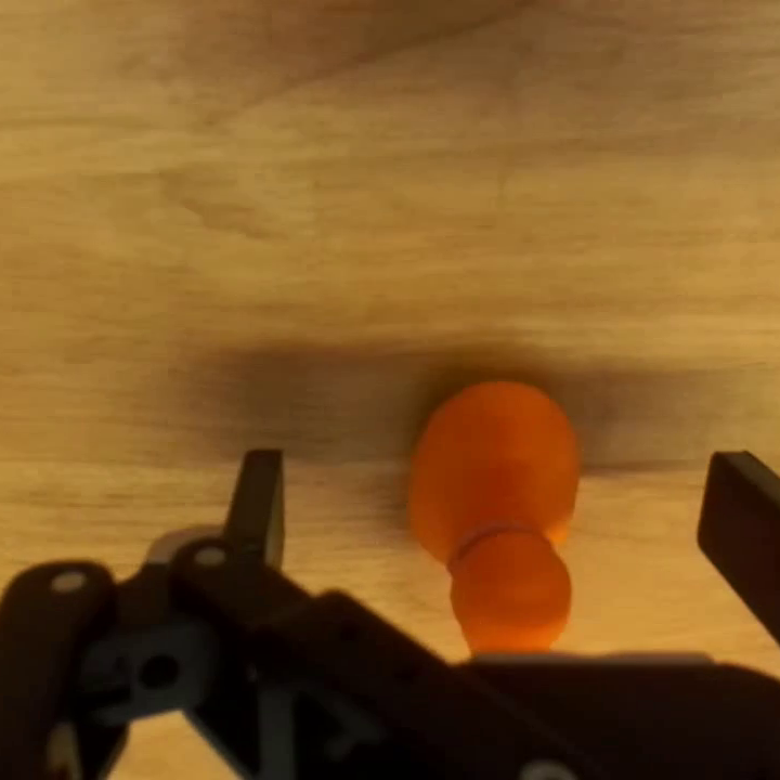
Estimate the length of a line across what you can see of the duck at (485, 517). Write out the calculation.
Physical size ≈ 3.3 cm
Endpoints: (408, 517), (572, 517)
Apparent size = 572 − 408 = 164 px
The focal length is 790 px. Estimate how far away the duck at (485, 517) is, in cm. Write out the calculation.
Depth = focal length × physical size / apparent size = 790 × 3.3 / 164 = 15.9 cm
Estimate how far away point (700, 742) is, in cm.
8.3
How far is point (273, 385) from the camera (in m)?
0.175
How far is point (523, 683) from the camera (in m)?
0.091
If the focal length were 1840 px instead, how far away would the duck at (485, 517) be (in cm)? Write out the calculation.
Depth = focal length × physical size / apparent size = 1840 × 3.3 / 164 = 37.0 cm
